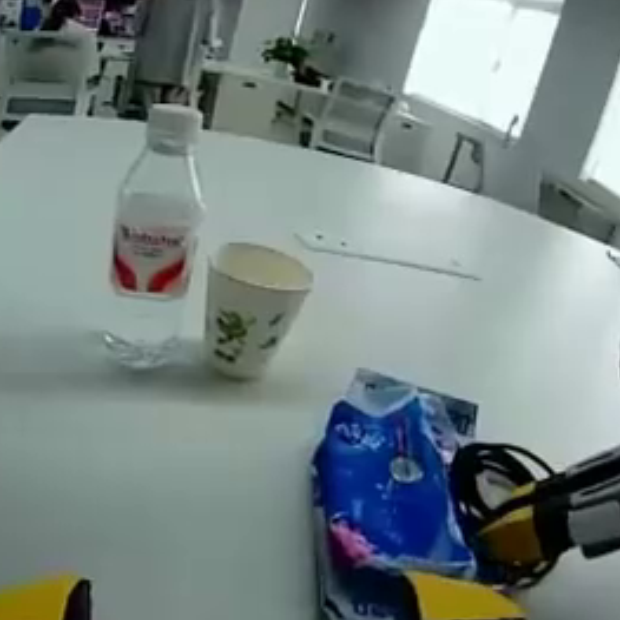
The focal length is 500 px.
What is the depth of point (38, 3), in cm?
234.1
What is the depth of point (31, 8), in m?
2.37
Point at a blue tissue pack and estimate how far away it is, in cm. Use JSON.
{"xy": [383, 508], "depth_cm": 26.3}
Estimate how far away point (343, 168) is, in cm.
101.9
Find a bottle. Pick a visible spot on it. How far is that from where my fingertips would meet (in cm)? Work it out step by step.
Where the fingertips would meet: at (234, 556), depth ~ 12.4 cm
Bottle: at (159, 215), depth ~ 27.6 cm
Forward = object depth - fingertip depth = 27.6 - 12.4 = 15.2 cm
Right of the fingertips ~ -4.7 cm
Down from the fingertips ~ -13.7 cm
Distance = sqrt(forward**2 + right**2 + down**2) = sqrt(15.2**2 + (-4.7)**2 + (-13.7)**2) = 21.0 cm
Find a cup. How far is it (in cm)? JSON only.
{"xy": [262, 319], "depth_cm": 32.4}
